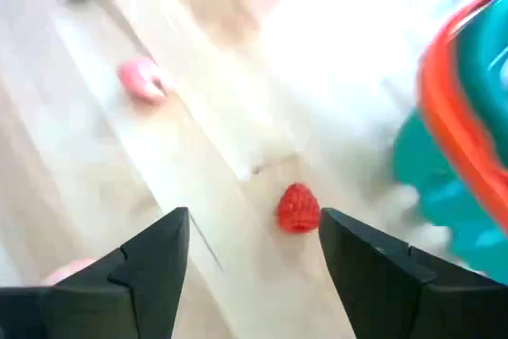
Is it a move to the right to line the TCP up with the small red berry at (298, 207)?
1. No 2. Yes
2
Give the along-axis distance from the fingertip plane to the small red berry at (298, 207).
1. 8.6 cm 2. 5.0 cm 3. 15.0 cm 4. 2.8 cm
2
